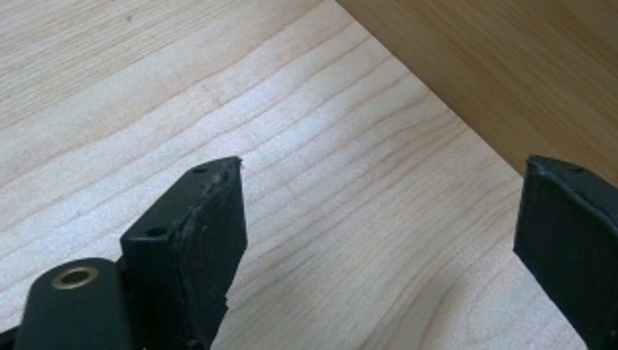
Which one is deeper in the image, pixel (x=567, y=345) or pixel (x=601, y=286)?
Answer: pixel (x=567, y=345)
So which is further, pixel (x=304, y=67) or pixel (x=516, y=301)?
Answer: pixel (x=304, y=67)
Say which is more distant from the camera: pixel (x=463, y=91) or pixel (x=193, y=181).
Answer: pixel (x=463, y=91)
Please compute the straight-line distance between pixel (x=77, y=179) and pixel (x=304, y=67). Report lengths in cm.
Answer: 7.6cm
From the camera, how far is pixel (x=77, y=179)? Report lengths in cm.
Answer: 12.6cm
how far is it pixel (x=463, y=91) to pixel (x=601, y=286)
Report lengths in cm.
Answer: 7.5cm
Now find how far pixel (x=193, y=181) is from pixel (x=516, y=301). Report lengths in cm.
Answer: 9.1cm
